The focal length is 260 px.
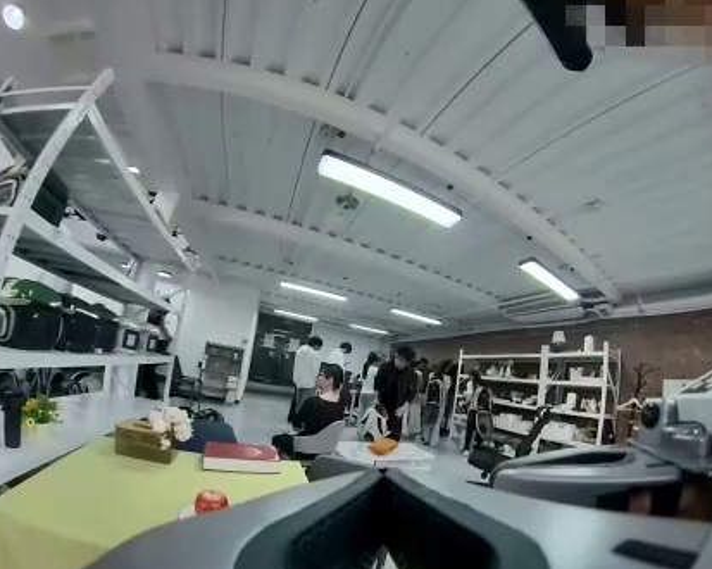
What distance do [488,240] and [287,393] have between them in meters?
5.117

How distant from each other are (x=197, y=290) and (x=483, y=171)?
5.528 m

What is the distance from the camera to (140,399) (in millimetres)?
1792

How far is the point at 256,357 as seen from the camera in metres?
5.427

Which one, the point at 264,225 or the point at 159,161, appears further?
the point at 264,225

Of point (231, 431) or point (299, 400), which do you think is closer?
point (231, 431)

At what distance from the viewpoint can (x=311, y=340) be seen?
4.052m

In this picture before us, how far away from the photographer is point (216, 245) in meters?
4.355

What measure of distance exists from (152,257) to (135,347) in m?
0.864

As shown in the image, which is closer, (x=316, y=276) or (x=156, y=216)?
(x=156, y=216)

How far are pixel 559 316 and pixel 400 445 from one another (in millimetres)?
3288

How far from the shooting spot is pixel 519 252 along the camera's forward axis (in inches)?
113.10

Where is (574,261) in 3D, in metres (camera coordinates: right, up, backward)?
(2.359, 0.366, -2.351)

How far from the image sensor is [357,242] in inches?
140.12

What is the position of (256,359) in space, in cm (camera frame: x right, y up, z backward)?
(-224.1, -159.4, -542.0)

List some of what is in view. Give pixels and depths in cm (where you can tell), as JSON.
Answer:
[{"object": "apple", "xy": [211, 500], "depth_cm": 40.5}, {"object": "red book", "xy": [242, 457], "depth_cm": 73.2}, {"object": "table", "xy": [76, 516]}]

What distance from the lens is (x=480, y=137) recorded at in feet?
5.581

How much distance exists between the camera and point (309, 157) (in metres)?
2.267
